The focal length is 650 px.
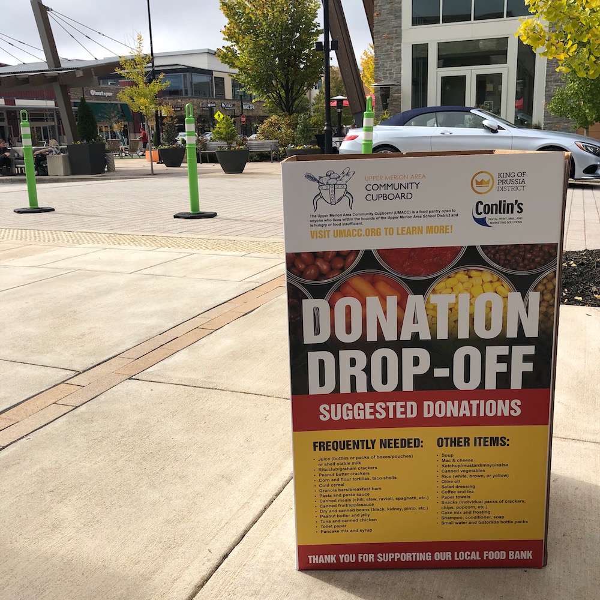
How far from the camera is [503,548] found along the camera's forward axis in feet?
6.62

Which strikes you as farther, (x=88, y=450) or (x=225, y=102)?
(x=225, y=102)

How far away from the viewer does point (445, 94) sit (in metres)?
24.5

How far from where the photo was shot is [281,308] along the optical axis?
4.94m

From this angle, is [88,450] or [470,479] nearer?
[470,479]

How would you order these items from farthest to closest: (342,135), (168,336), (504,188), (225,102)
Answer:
(225,102) > (342,135) > (168,336) > (504,188)

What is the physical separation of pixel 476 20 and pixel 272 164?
9.43 m

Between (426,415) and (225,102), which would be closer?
(426,415)

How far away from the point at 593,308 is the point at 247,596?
3.78 meters

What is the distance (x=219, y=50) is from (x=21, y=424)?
114 feet

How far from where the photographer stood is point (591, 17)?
4.70m

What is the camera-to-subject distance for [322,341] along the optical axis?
6.14 ft

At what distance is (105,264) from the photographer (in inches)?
260

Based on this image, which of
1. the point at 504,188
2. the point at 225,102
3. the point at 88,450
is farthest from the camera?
the point at 225,102

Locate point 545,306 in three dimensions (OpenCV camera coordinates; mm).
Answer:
(691, 19, 1836)

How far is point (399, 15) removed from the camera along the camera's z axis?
24.7 m

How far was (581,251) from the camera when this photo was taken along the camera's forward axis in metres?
6.39

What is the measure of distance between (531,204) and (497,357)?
17.6 inches

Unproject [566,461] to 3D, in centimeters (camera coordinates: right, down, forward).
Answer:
(109, 66, 267)

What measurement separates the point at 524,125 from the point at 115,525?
22.9 metres

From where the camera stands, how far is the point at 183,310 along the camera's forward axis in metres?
4.94

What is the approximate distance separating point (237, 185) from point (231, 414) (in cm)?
1394

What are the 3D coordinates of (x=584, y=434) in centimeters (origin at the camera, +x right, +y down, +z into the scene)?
(126, 59, 289)
